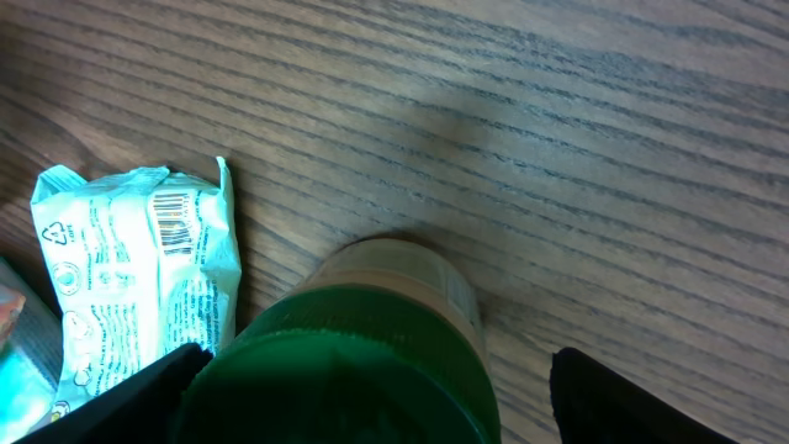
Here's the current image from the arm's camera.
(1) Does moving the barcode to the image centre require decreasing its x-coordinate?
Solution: No
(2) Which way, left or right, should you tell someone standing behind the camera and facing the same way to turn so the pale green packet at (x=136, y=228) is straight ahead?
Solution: Left
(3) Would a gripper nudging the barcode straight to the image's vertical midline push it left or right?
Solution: Right
